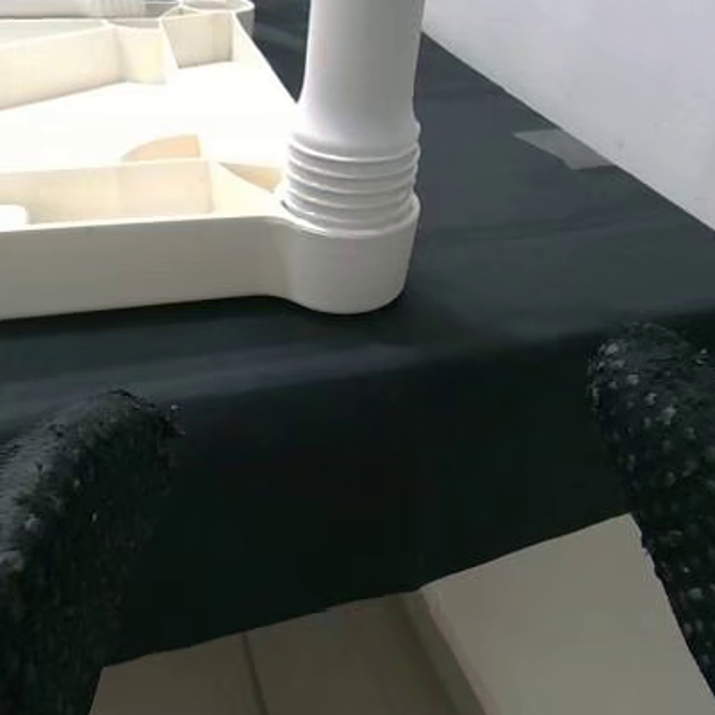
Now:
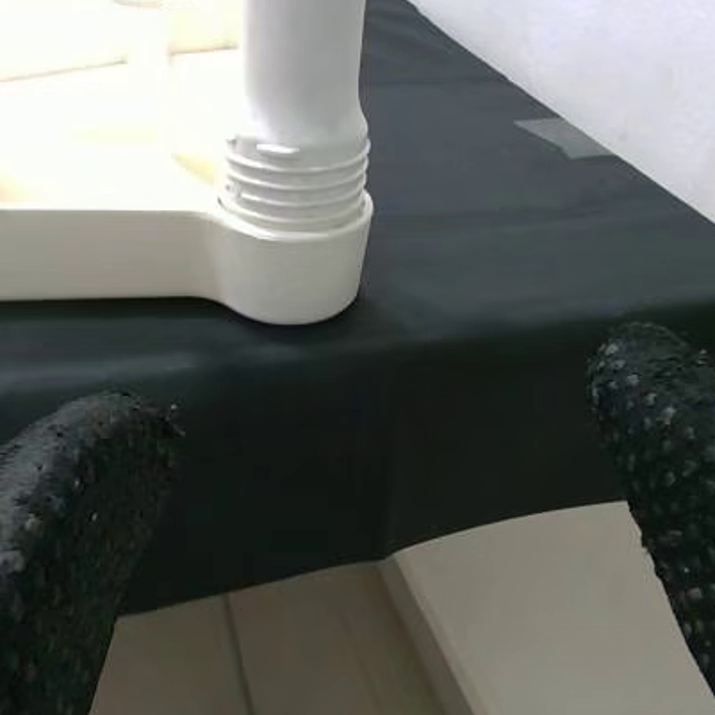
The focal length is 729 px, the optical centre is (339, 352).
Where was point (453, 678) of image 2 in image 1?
[467, 695]
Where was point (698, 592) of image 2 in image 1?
on the gripper
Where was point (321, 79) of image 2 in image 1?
moved
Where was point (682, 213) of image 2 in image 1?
[682, 222]
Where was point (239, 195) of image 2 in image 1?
moved
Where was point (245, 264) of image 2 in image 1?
moved
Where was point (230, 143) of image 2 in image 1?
moved
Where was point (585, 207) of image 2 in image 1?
[584, 219]
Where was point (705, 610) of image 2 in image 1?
on the gripper
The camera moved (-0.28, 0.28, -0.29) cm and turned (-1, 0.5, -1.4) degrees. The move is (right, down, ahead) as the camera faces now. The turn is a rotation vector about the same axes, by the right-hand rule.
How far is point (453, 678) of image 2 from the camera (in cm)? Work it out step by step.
Same point in image 1: (467, 695)
Lens distortion: small
Without the rotation = (467, 695) rotated by (1, -0.5, 1.4) degrees = (451, 682)
Disparity in y = 682 - 678 = 4 px, too small to triangulate
Estimated depth: about 80.4 cm
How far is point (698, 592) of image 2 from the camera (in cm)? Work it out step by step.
Same point in image 1: it moves with the camera, so can't triangulate
Estimated depth: about 7.5 cm
